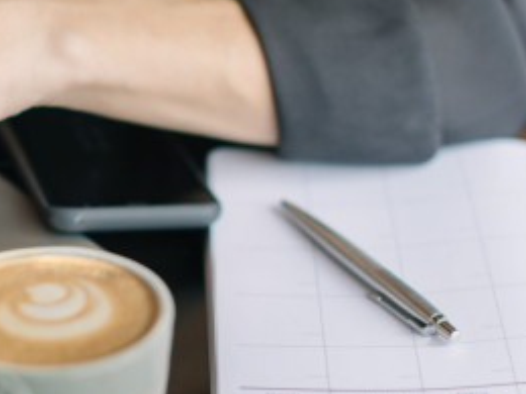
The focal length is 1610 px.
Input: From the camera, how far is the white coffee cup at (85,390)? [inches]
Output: About 18.7 inches
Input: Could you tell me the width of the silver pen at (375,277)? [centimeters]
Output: About 0.9 centimeters
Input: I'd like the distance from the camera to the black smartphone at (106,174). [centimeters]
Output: About 66.8 centimeters
